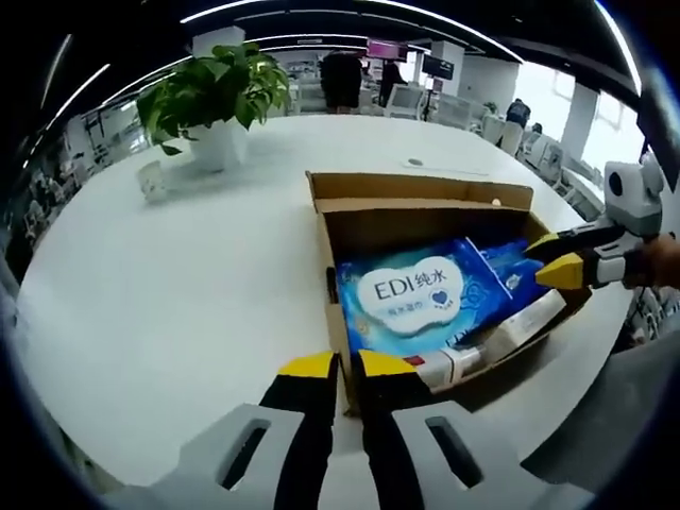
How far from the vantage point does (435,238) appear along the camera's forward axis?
237 millimetres

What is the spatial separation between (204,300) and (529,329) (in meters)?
0.338

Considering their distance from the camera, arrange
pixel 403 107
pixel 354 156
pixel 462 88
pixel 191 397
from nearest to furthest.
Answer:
pixel 191 397
pixel 354 156
pixel 403 107
pixel 462 88

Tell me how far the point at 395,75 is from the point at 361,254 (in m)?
2.939

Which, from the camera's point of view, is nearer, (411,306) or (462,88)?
(411,306)

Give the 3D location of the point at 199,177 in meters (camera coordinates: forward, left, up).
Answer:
(0.426, 0.352, 0.177)

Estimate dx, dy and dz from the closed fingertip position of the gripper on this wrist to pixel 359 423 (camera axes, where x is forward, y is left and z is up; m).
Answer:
(0.025, -0.012, -0.093)

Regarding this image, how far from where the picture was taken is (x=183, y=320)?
197 millimetres

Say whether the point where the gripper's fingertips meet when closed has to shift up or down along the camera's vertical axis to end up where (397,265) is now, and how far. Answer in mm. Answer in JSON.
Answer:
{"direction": "up", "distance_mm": 38}

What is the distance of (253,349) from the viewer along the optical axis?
189mm

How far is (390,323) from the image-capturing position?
0.189 m

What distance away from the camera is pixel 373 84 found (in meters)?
2.661

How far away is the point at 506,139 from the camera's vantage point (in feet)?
10.234

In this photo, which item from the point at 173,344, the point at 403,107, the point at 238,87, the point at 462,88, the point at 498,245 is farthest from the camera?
the point at 462,88

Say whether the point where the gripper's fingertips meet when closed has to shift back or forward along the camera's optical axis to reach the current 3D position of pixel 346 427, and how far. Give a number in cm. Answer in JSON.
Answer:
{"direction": "forward", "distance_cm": 2.2}

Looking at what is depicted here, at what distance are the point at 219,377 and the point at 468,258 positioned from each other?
0.281 meters

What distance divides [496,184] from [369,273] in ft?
0.914

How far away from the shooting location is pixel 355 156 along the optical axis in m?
0.516

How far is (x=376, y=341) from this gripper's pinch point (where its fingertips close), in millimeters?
68

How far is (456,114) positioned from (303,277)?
10.986ft

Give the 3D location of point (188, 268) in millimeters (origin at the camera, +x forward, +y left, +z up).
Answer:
(248, 215, -21)

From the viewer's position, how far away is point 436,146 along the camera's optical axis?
0.661m

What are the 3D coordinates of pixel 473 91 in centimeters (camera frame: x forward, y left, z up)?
(427.9, -344.8, 443.5)

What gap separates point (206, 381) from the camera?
15.6 centimetres

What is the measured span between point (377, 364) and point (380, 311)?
105mm

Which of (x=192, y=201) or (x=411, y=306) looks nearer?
(x=411, y=306)
